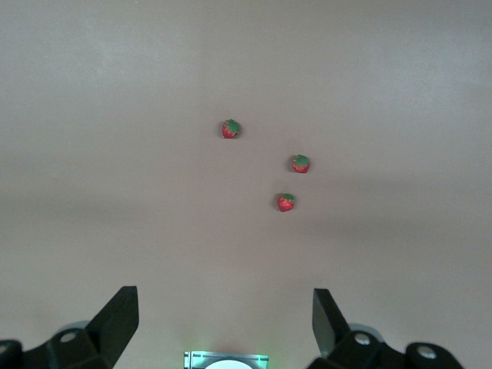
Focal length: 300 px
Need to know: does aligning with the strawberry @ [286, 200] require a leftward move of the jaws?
no
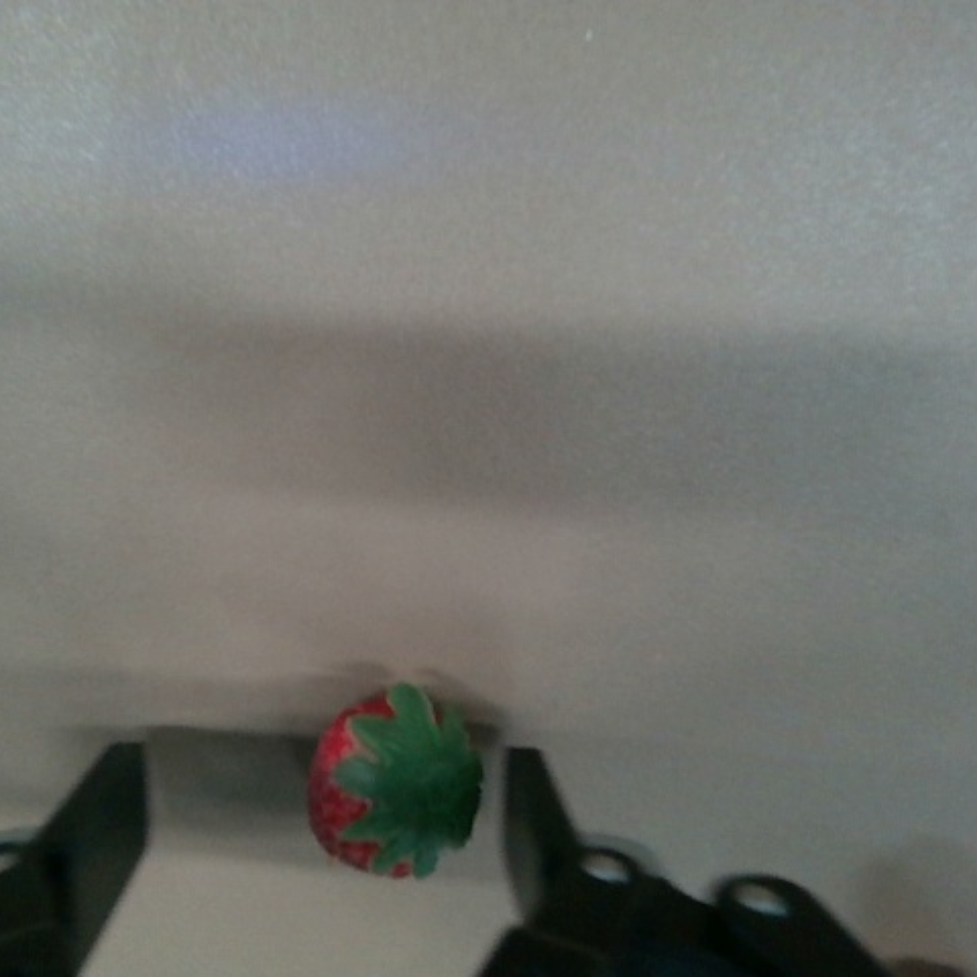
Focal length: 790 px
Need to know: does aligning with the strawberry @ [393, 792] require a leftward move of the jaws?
no
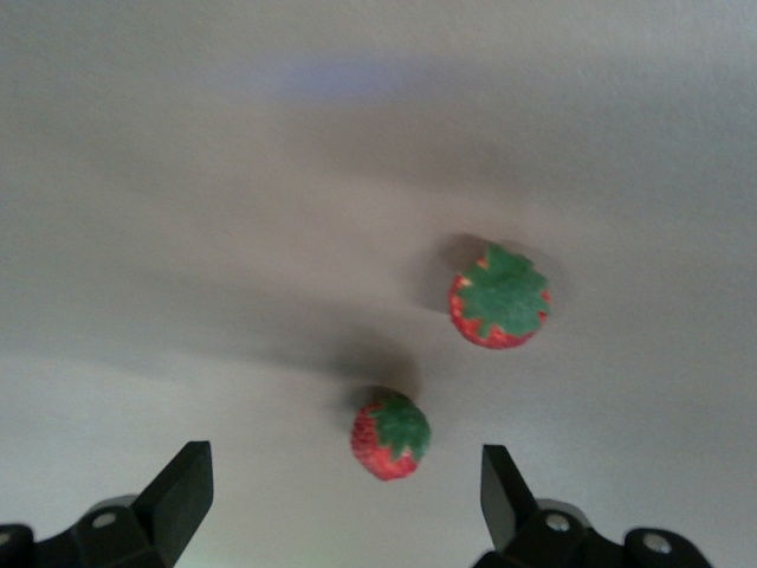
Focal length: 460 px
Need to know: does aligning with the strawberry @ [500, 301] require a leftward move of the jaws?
no
